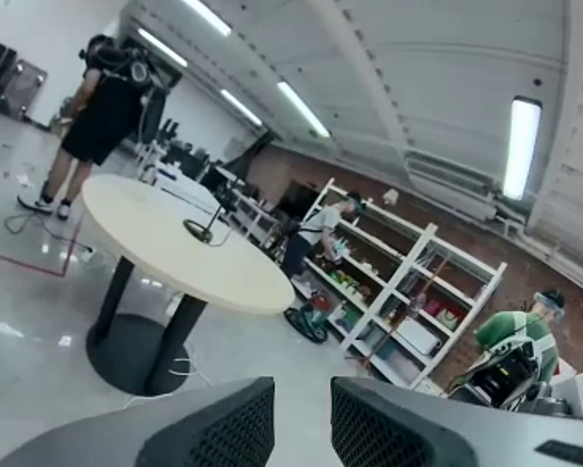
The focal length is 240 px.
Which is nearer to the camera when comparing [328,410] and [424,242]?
[328,410]

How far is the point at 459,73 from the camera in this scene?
163.2cm

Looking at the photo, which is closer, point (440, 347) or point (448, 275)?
point (440, 347)

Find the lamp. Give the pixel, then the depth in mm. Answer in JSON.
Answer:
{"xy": [199, 232], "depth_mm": 938}

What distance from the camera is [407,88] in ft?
7.445

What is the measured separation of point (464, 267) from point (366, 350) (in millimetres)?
1715

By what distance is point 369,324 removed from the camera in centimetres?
299.0

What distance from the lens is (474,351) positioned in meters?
2.319

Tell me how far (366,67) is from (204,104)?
4457 mm

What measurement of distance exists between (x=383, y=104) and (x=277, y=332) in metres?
2.870

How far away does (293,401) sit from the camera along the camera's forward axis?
4.585ft

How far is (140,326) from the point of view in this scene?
1200 millimetres

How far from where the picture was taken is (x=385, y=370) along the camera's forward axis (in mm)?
2493

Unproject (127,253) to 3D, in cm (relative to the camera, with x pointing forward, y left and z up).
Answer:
(51.1, 39.0, -3.9)

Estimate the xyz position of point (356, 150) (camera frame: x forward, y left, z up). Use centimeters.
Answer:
(464.0, -128.5, 168.8)

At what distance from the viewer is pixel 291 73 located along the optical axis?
3.510 meters

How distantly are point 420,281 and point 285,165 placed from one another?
14.192ft

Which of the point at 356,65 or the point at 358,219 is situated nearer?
the point at 356,65
